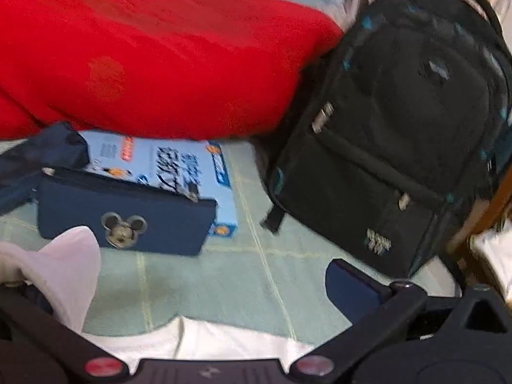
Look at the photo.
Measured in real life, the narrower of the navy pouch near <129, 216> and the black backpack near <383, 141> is the navy pouch.
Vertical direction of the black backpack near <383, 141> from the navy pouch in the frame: up
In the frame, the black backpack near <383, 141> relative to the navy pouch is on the right.
